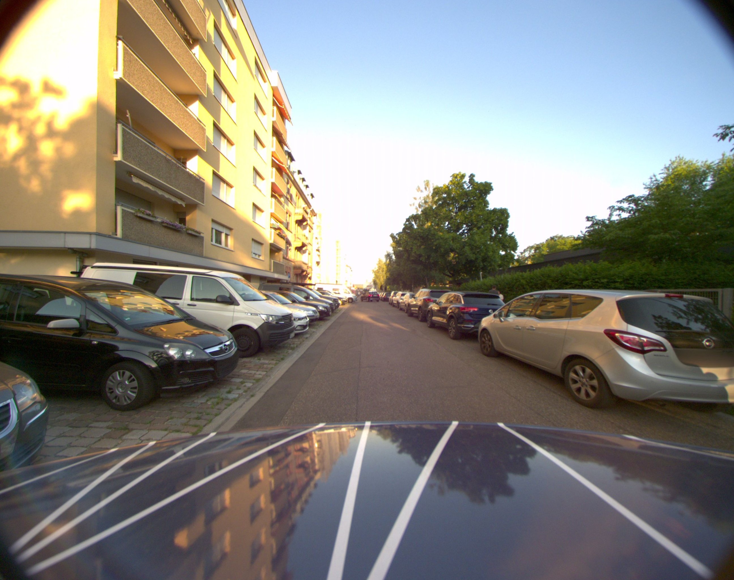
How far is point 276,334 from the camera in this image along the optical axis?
19.7 feet

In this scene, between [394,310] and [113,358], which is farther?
[394,310]

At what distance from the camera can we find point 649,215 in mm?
9448

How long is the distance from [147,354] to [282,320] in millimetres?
3163

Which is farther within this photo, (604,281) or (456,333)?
(604,281)

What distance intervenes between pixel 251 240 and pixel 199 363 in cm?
1753

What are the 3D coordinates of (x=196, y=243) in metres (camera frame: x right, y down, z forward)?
(-8.37, -2.39, 12.56)

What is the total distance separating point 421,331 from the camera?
10.4 m

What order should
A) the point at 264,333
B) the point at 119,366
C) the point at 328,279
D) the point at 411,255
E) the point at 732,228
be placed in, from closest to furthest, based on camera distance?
the point at 119,366
the point at 264,333
the point at 732,228
the point at 411,255
the point at 328,279

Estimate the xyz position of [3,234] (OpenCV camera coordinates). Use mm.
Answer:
(-11433, -1830, 8068)

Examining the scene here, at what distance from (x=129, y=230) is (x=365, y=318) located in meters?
10.8

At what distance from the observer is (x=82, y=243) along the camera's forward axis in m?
7.44

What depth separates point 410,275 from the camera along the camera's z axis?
1526 inches

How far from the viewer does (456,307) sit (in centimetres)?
817

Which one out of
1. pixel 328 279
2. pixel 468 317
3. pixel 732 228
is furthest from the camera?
pixel 328 279

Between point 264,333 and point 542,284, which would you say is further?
point 542,284

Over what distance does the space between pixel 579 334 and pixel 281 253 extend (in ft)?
85.6

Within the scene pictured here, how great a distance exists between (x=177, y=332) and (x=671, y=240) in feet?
47.9

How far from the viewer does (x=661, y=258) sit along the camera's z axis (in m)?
9.91

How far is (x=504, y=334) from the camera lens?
5.26m

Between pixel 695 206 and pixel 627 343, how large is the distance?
1182cm

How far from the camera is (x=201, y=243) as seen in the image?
12929mm

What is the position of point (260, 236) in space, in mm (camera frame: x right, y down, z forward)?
(-8774, -4582, 20972)
